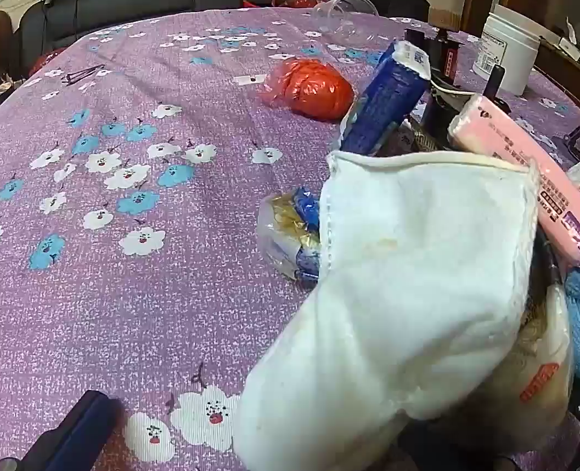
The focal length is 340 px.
How far do you reckon the spot at 298,399 is from the spot at 435,436 in centimeters? Just the number.
Answer: 4.6
Quick one: depth of the spot at 460,124 in centimeters? Just the number.
Answer: 11.4
Compare the depth of the spot at 194,278 and the spot at 231,397. Which is farther?
Answer: spot at 194,278
What distance is there between the spot at 138,318 and the spot at 194,278 in centimeters? Just the number.
Answer: 2.9
the spot at 138,318 vs the spot at 435,436, which is further away
Answer: spot at 138,318
